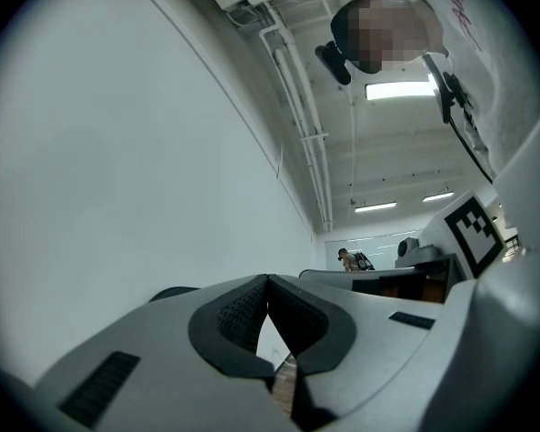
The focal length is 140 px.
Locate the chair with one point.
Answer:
[172, 294]

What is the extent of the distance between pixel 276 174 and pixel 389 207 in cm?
458.4

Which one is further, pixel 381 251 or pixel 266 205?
pixel 381 251

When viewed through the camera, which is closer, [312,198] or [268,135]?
[268,135]

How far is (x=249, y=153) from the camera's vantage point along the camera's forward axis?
98.3 centimetres

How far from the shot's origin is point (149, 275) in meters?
0.315

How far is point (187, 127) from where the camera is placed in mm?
477

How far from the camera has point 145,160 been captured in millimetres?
328

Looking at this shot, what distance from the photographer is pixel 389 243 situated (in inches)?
138.35

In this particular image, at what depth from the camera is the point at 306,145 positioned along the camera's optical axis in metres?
1.706

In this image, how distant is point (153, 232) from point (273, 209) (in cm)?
102.8

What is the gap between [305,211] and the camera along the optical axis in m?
3.139

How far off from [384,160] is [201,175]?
4064 mm

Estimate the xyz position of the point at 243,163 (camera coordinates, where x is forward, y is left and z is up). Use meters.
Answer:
(0.887, 0.183, 0.361)

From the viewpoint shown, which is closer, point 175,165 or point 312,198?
point 175,165

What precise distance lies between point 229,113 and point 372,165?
3721mm

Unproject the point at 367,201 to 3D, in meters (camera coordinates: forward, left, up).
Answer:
(3.869, -3.134, 0.440)

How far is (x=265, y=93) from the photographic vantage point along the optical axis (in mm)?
1597
